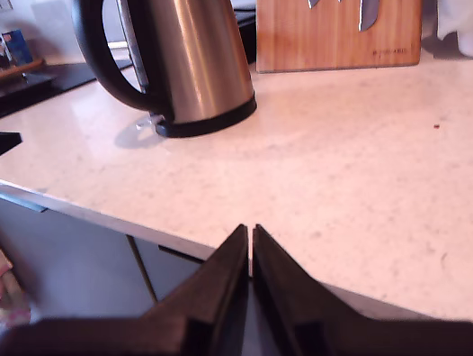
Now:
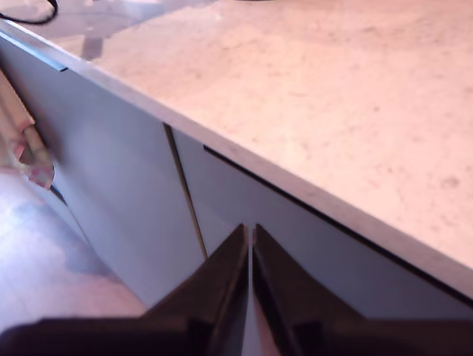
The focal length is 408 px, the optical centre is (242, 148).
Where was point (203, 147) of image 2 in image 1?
[158, 247]
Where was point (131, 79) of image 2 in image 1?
[100, 206]
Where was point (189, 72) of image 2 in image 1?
[144, 194]
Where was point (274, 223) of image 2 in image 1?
hidden
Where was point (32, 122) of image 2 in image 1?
[10, 266]
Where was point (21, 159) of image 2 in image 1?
out of view
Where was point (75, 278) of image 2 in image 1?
out of view
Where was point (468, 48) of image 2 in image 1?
[335, 149]
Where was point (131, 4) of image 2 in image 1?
[97, 153]
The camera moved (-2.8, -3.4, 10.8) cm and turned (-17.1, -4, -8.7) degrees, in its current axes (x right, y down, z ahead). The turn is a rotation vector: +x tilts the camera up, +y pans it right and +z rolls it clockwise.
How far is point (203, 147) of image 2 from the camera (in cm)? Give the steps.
Match in image 1: (158, 247)
Lens distortion: small
Corrected for the turn = (158, 247) rotated by (17.1, 4, 8.7) degrees = (185, 112)
Disparity in y = 112 − 147 = -35 px
Pixels from centre = 112 − 148 = -36 px
Depth = (focal length × move down − pixels from centre × move ahead) ÷ disparity = (408 × (-3.4) − (-36) × 10.8) ÷ (-35) = (-1387.2 − (-388.8)) ÷ (-35) = -998.4 ÷ (-35) = 28.5 cm
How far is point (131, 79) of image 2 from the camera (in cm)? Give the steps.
Match in image 1: (100, 206)
Lens distortion: small
Corrected for the turn = (100, 206) rotated by (17.1, 4, 8.7) degrees = (132, 64)
Disparity in y = 64 − 79 = -15 px
Pixels from centre = 64 − 148 = -84 px
Depth = (focal length × move down − pixels from centre × move ahead) ÷ disparity = (408 × (-3.4) − (-84) × 10.8) ÷ (-15) = (-1387.2 − (-907.2)) ÷ (-15) = -480 ÷ (-15) = 32.0 cm
